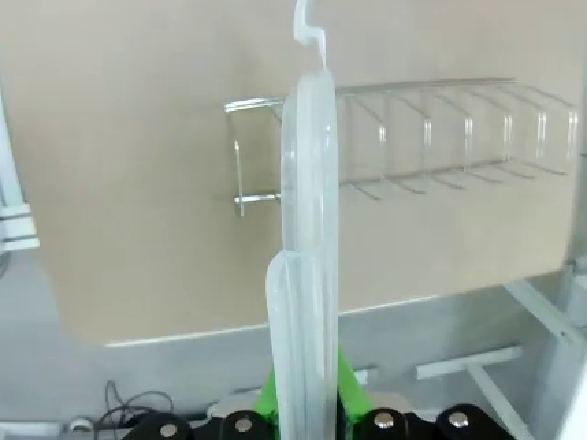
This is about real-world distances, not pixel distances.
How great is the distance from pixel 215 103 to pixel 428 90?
188mm

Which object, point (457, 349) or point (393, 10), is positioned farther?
point (457, 349)

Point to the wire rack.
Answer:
(415, 144)

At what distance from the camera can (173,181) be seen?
433 mm

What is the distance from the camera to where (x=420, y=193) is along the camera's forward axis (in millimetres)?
457

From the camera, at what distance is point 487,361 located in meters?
1.526

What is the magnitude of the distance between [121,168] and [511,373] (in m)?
1.566

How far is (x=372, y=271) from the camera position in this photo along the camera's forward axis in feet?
1.571

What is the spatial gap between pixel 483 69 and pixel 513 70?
33 mm

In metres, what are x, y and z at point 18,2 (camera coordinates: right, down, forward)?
(-0.241, -0.194, 0.366)

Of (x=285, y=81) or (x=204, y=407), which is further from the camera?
(x=204, y=407)

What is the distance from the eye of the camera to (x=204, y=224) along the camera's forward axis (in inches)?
17.68

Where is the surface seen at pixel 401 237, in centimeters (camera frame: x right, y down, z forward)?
(10.4, 1.6, 47.0)

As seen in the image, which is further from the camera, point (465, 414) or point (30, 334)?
point (30, 334)

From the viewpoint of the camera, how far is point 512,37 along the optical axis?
1.354 ft

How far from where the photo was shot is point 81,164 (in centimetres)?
42.0

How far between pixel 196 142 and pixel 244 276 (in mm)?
135

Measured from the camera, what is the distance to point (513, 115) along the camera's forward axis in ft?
1.440
